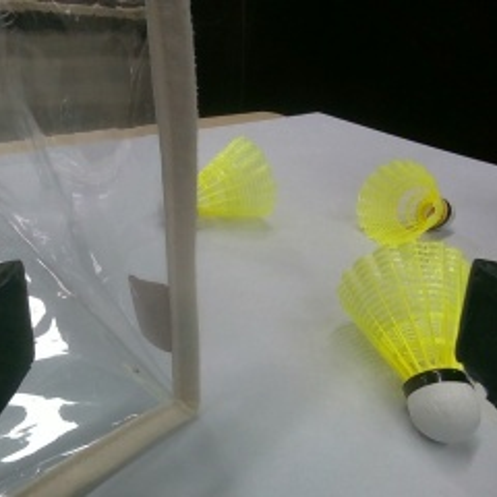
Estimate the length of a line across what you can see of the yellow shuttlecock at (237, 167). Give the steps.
Physical size ≈ 5.8 cm
Endpoints: (237, 139), (237, 218)
Size in pixels = 218 - 139 = 79 px
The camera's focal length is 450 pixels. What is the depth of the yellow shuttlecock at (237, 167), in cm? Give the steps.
Depth = focal length * physical size / size in pixels = 450 * 5.8 / 79 = 33.0 cm
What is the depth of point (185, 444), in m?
0.17
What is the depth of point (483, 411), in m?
0.21
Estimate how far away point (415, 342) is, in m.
0.20
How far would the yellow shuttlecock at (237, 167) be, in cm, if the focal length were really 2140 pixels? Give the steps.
Depth = focal length * physical size / size in pixels = 2140 * 5.8 / 79 = 157.1 cm
